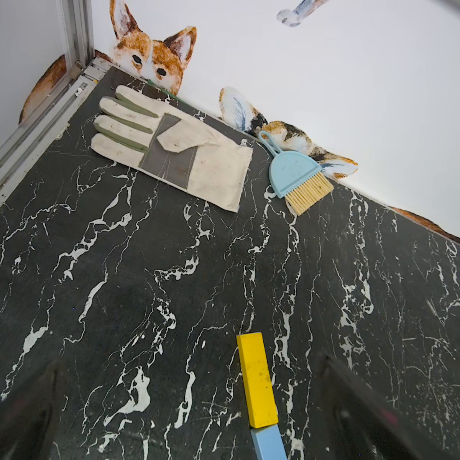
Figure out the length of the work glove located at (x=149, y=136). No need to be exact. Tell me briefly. Best guess, 24cm.
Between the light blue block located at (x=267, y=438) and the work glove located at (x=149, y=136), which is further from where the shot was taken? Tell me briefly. the work glove
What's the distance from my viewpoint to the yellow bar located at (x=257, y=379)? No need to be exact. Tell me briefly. Maybe 30cm.
